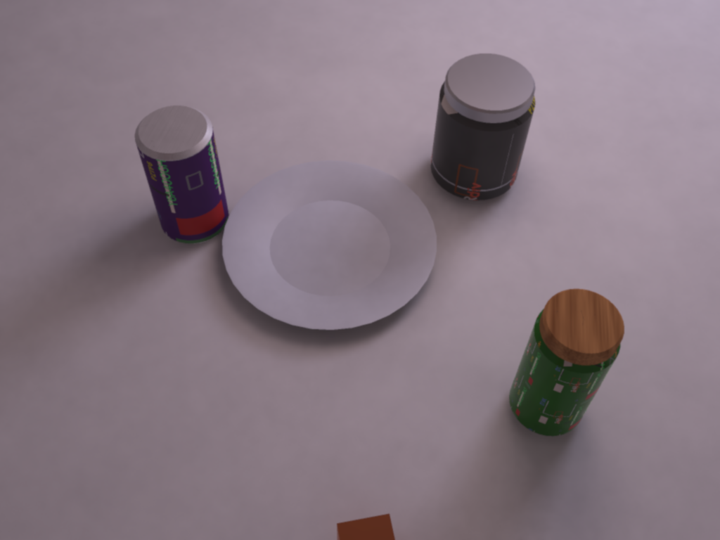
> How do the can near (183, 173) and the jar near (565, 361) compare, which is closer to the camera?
jar
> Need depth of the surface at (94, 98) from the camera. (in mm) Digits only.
861
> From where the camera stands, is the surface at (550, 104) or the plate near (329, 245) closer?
plate near (329, 245)
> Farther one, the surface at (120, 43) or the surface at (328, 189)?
surface at (120, 43)
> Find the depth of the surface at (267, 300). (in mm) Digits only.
691
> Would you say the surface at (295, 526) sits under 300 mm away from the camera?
no
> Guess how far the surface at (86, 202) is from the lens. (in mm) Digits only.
772
